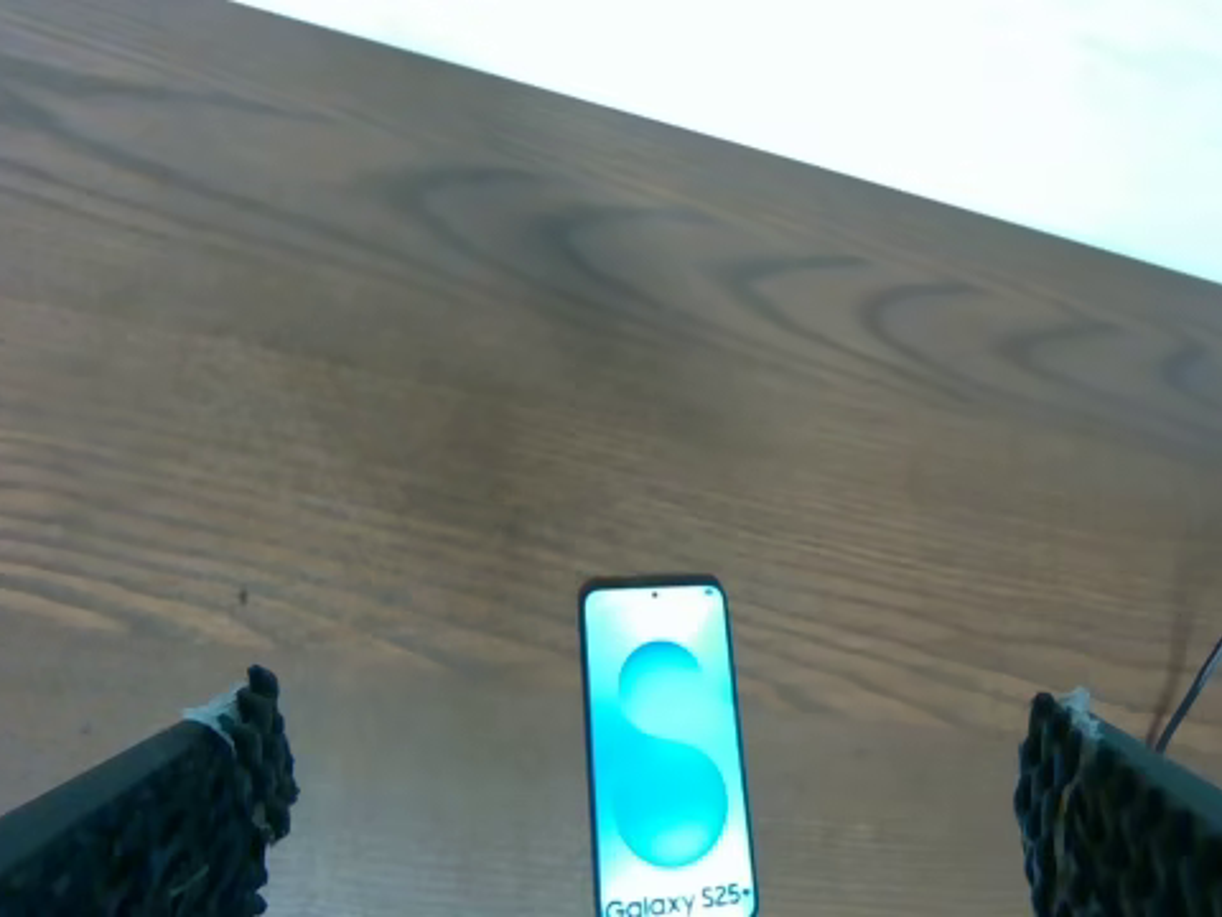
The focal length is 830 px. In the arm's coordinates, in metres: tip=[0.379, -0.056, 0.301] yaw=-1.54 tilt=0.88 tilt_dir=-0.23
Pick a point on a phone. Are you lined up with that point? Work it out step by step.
Phone: pixel (670, 824)
Going straight down, the gripper lands at: (455, 783)
Gap right in the image: about 0.099 m
Gap up in the image: about -0.016 m
Image right, in the arm's axes = (cos(yaw), sin(yaw)) = (cos(-1.54), sin(-1.54)) = (0.031, -1.000)
Image up, in the arm's axes = (-sin(yaw), cos(yaw)) = (1.000, 0.031)
Move = gap right * image right + gap up * image up = 0.099 * (0.031, -1.000) + (-0.016) * (1.000, 0.031) = (-0.013, -0.099) m
Goal = tip + move = (0.379, -0.056) + (-0.013, -0.099) = (0.366, -0.155) m
Distance to move = sqrt((-0.013)^2 + (-0.099)^2) = 0.100 m
Lined up (within 0.02 m)? 0.100 >= 0.02, so no
